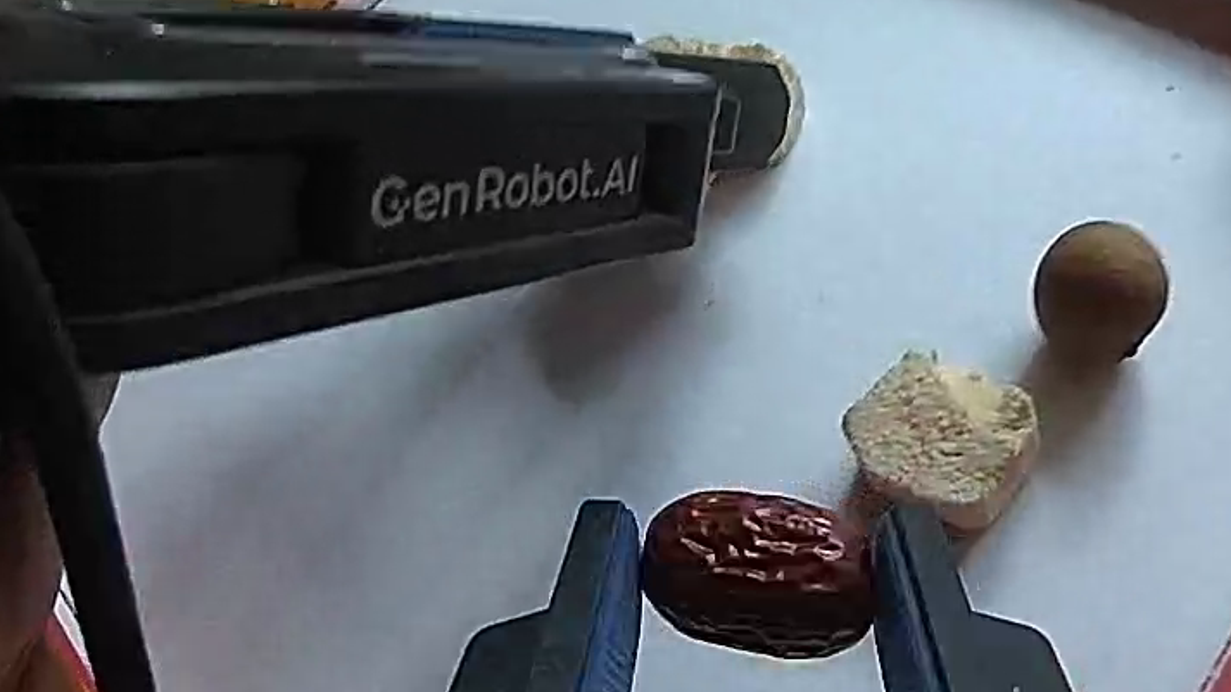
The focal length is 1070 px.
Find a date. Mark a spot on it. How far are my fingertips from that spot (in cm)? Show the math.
Where the fingertips would meet: pixel (747, 564), depth: about 12.9 cm
Date: pixel (762, 573), depth: about 11.4 cm
Forward = object depth - fingertip depth = 11.4 - 12.9 = -1.5 cm
Right of the fingertips: about 0.2 cm
Down from the fingertips: about -0.3 cm
Straight-line distance = sqrt(forward^2 + right^2 + down^2) = sqrt((-1.5)^2 + 0.2^2 + (-0.3)^2) = 1.5 cm
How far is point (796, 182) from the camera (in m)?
0.202
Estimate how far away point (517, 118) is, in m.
0.082
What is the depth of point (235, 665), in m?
0.164
